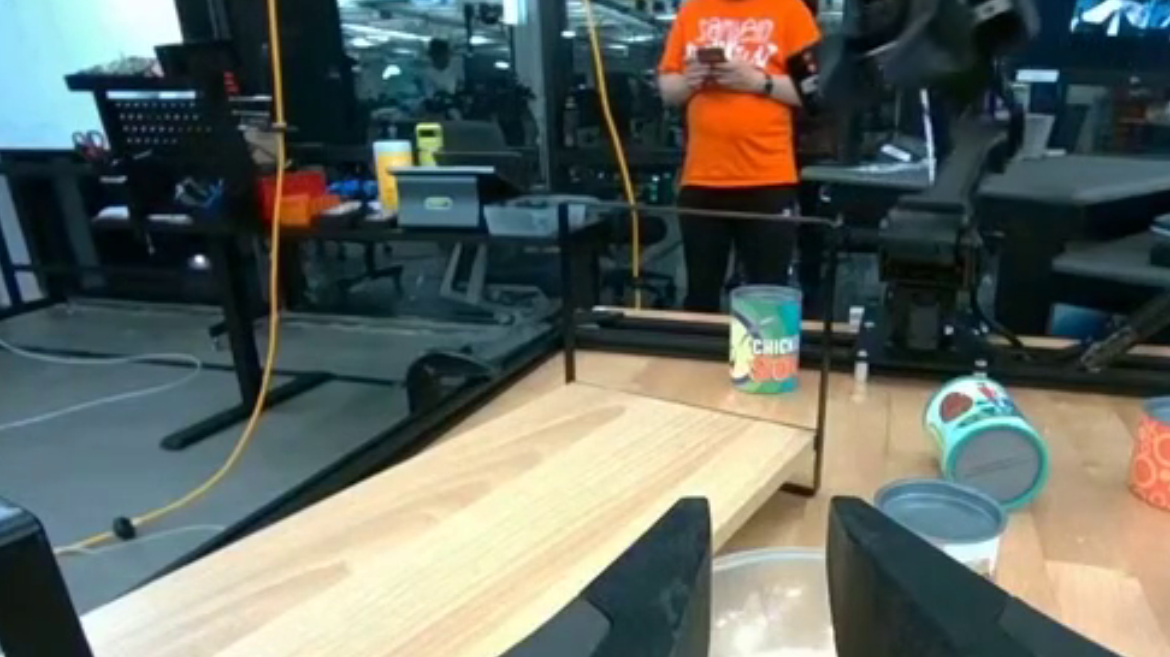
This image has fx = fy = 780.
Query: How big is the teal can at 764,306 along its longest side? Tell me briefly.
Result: About 0.1 meters, I think.
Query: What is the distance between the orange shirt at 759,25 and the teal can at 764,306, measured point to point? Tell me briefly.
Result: About 1.8 meters apart.
